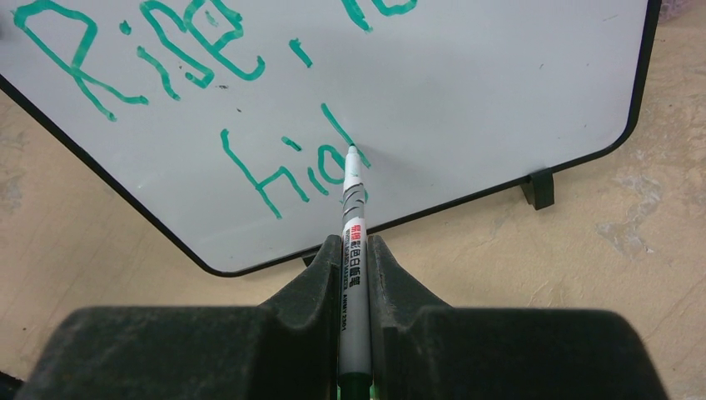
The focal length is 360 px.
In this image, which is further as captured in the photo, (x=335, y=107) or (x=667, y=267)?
(x=667, y=267)

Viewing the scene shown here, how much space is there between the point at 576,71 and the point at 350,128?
12.2 centimetres

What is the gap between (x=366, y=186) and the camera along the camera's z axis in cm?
22.5

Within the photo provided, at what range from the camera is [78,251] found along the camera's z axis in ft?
1.052

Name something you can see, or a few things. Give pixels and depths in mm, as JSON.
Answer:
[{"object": "whiteboard", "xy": [499, 83], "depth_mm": 188}, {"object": "marker", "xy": [353, 218], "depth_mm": 153}]

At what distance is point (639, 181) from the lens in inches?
9.80

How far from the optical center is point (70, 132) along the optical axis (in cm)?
18.1

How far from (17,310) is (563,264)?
45.8cm

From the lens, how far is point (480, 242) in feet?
0.858

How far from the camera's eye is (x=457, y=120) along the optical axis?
0.200 metres

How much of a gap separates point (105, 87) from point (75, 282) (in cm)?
23.4

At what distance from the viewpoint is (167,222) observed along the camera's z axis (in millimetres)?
227

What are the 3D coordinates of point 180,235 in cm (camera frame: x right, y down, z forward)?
(-11.8, 1.9, 23.6)

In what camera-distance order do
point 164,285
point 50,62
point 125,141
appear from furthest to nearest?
point 164,285 > point 125,141 > point 50,62

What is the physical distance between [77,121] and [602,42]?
0.867 feet

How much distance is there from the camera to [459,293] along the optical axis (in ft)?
0.847

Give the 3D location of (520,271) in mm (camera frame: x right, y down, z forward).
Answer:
(113, 46, 253)

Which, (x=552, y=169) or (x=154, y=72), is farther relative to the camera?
(x=552, y=169)
